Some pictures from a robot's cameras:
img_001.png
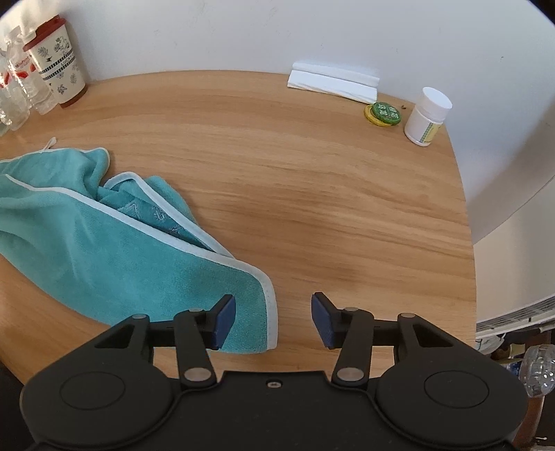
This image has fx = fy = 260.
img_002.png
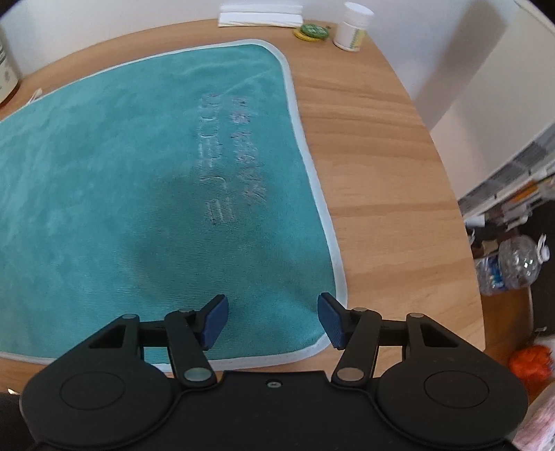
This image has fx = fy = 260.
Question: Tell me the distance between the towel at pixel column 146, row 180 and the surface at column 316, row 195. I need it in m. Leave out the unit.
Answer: 0.132

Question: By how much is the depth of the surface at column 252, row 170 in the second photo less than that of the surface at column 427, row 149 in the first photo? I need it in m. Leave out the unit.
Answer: 0.064

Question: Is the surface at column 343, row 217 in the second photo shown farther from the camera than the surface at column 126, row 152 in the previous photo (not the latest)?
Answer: no

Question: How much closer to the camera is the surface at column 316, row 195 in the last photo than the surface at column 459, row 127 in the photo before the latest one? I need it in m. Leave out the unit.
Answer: 0.115

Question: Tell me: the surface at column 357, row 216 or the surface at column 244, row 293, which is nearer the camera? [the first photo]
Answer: surface at column 244, row 293

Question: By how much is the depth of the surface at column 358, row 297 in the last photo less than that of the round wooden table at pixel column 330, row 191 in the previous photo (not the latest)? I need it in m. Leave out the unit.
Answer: 0.055

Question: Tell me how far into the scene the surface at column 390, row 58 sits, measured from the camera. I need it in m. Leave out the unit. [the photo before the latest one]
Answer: 0.254

